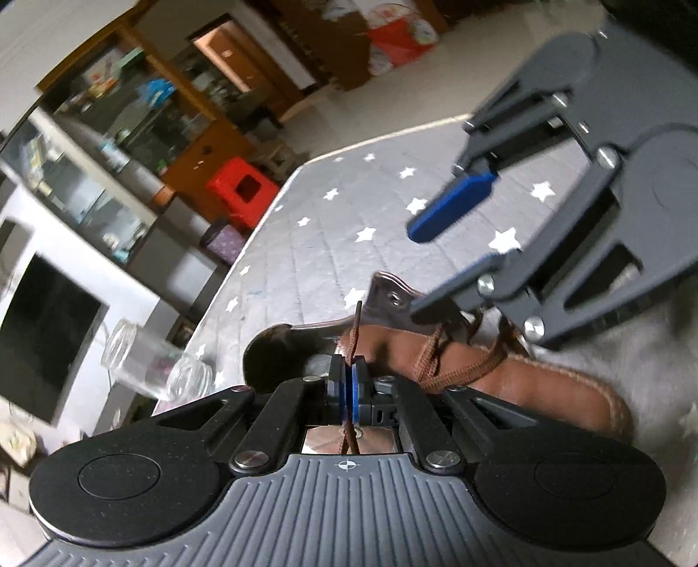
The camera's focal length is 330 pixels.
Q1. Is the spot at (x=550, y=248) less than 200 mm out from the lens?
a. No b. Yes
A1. b

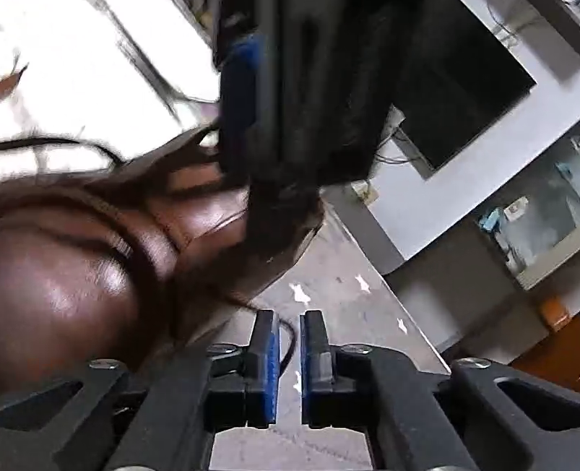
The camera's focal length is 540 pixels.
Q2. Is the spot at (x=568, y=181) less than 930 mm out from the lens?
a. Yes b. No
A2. b

